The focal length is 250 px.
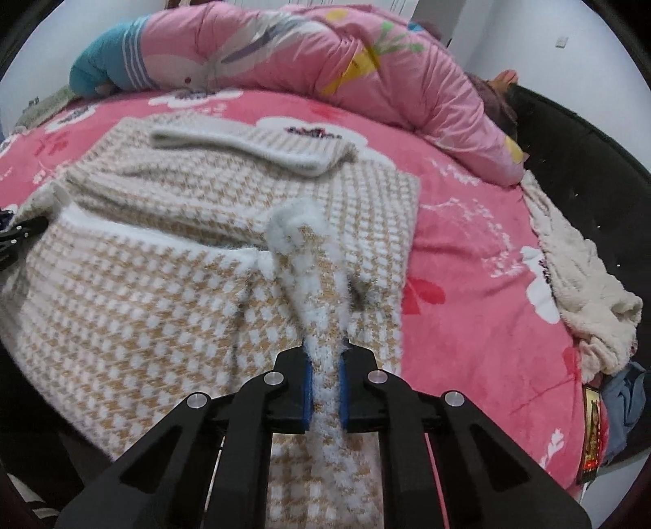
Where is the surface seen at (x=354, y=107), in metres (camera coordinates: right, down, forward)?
(0.077, -0.392, 0.517)

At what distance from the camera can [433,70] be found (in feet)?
1.36

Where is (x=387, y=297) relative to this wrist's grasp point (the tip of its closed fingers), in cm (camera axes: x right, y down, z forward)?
(4.5, -1.6, 4.7)

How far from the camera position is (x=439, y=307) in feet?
0.69

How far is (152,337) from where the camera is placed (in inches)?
4.69

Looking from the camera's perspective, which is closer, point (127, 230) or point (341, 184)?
point (127, 230)

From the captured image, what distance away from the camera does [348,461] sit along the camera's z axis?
0.08m

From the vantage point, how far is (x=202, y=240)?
0.16 meters

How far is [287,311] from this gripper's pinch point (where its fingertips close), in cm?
3.3

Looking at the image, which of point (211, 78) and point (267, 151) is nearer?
point (267, 151)

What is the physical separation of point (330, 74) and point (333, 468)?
663 mm

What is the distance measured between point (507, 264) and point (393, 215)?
217 millimetres

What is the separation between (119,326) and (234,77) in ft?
2.18

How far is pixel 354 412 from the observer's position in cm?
6.6

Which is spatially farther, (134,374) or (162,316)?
(162,316)

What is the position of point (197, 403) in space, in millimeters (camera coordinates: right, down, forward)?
(-39, 42, 63)

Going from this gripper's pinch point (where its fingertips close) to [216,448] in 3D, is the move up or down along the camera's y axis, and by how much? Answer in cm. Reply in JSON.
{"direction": "down", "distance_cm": 1.9}

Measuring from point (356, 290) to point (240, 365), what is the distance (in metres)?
0.09

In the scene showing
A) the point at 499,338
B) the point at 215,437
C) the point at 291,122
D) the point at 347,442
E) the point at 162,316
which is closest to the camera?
the point at 215,437

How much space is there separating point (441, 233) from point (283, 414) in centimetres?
27.2

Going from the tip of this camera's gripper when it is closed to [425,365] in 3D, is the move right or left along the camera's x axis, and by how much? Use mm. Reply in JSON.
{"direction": "right", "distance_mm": 78}

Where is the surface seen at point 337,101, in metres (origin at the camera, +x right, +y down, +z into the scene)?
(0.035, -0.410, 0.516)

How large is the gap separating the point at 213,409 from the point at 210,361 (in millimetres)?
70

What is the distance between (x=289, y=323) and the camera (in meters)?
0.15

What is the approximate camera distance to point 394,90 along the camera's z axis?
0.47 meters

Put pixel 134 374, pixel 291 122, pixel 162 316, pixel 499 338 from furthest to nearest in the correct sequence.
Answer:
1. pixel 291 122
2. pixel 499 338
3. pixel 162 316
4. pixel 134 374

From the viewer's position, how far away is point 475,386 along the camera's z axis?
6.54 inches
